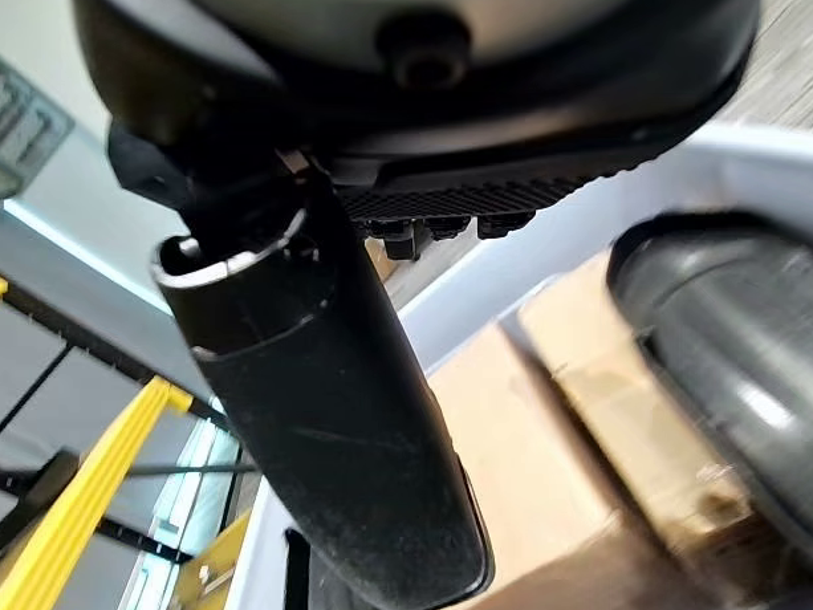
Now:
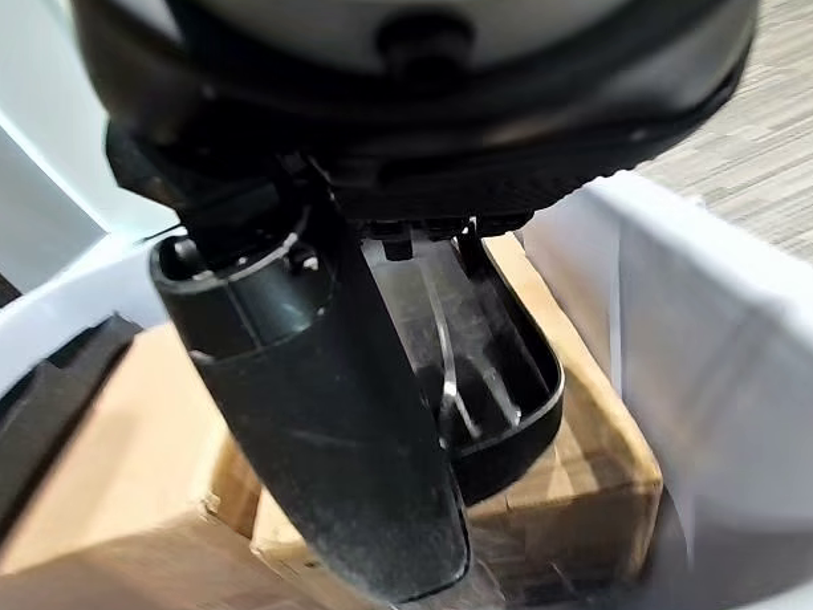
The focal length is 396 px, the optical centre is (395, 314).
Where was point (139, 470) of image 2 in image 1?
[509, 511]
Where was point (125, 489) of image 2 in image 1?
[510, 530]
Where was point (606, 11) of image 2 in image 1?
on the gripper
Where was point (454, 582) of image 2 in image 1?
on the gripper
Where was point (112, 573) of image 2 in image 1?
[533, 602]
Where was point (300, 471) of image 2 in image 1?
on the gripper
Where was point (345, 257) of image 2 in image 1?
on the gripper
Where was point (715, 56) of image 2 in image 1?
on the gripper
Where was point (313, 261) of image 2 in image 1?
moved
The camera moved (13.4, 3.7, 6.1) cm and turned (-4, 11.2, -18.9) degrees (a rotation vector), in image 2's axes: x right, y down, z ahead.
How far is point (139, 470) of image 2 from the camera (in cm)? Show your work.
In image 1: (509, 511)
Lens distortion: small
Corrected for the turn = (509, 511) rotated by (4, -11.2, 18.9) degrees = (367, 487)
Shift in x = 367 - 139 = 228 px
Pixels from centre = 367 - 395 = -28 px
Depth = (focal length × move right - pixels from centre × move ahead) / shift = (396 × 13.4 - (-28) × 6.1) / 228 = (5306.4 - (-170.8)) / 228 = 5477.2 / 228 = 24.0 cm
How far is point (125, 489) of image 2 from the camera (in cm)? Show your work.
In image 1: (510, 530)
Lens distortion: small
Corrected for the turn = (510, 530) rotated by (4, -11.2, 18.9) degrees = (362, 504)
Shift in x = 362 - 125 = 237 px
Pixels from centre = 362 - 395 = -33 px
Depth = (focal length × move right - pixels from centre × move ahead) / shift = (396 × 13.4 - (-33) × 6.1) / 237 = (5306.4 - (-201.3)) / 237 = 5507.7 / 237 = 23.2 cm
